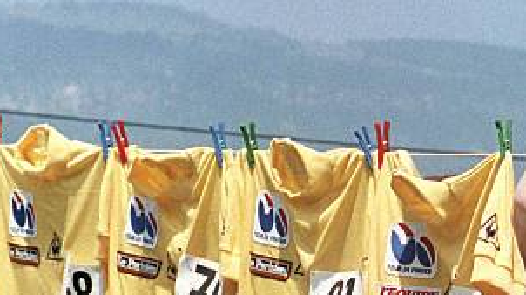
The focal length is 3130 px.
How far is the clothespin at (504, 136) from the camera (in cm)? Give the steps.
Endpoints: (502, 118), (507, 153)
Actual span ≈ 7.4 cm
Apparent span = √((507 - 502)² + (153 - 118)²) = 35 px
Distance from the camera = focal length · actual span / apparent span = 3130 · 7.4 / 35 = 661.8 cm
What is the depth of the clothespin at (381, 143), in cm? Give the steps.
Endpoints: (381, 120), (381, 167)
Actual span ≈ 10.7 cm
Apparent span = 167 - 120 = 47 px
Distance from the camera = focal length · actual span / apparent span = 3130 · 10.7 / 47 = 712.6 cm
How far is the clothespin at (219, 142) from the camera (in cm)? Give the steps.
Endpoints: (215, 124), (222, 167)
Actual span ≈ 10.6 cm
Apparent span = √((222 - 215)² + (167 - 124)²) = 44 px
Distance from the camera = focal length · actual span / apparent span = 3130 · 10.6 / 44 = 754.0 cm
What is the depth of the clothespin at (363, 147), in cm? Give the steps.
Endpoints: (356, 129), (372, 168)
Actual span ≈ 9.7 cm
Apparent span = √((372 - 356)² + (168 - 129)²) = 42 px
Distance from the camera = focal length · actual span / apparent span = 3130 · 9.7 / 42 = 722.9 cm
